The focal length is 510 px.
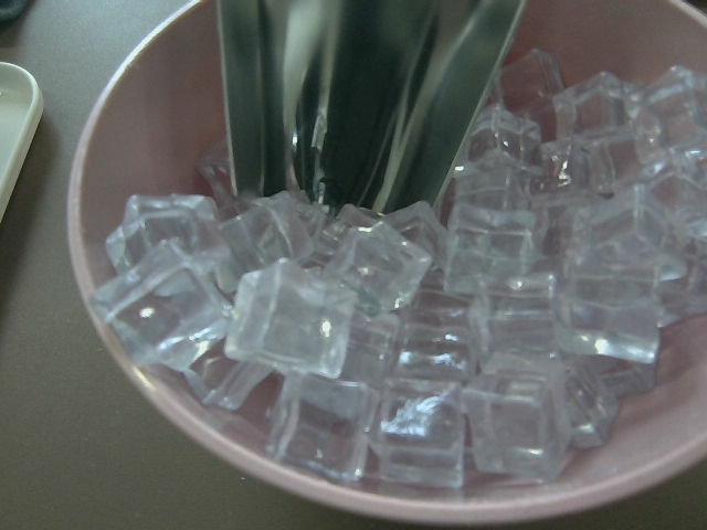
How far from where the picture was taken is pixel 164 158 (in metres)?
0.181

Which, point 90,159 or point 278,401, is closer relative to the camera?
point 278,401

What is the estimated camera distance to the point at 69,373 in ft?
0.720

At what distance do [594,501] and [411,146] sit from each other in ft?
0.380

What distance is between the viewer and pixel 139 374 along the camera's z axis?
0.383 ft

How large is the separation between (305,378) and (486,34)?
11.0 centimetres

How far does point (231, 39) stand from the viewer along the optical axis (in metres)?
0.148

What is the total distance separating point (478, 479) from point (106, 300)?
0.359ft

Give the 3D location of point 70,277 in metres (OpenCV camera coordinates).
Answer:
(-0.132, 0.005, 0.240)

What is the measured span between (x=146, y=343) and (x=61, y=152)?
0.199 metres

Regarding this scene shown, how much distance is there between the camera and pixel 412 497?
0.406 ft

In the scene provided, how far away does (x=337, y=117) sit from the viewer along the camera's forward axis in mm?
168

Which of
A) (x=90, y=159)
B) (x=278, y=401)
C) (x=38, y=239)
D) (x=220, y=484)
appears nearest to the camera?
(x=278, y=401)

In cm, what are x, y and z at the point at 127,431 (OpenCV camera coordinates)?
(-9.2, 6.6, 20.8)

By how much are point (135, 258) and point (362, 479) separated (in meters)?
0.087

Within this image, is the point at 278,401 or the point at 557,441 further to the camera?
the point at 557,441

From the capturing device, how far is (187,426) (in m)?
0.110

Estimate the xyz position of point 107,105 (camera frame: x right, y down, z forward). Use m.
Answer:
(-0.075, -0.049, 0.155)

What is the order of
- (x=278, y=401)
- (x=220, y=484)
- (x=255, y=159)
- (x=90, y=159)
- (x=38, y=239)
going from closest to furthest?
(x=278, y=401)
(x=90, y=159)
(x=255, y=159)
(x=220, y=484)
(x=38, y=239)

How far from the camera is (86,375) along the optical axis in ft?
0.718

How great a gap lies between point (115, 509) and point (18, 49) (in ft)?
0.903

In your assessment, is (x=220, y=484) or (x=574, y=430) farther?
(x=220, y=484)

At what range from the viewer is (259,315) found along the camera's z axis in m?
0.119
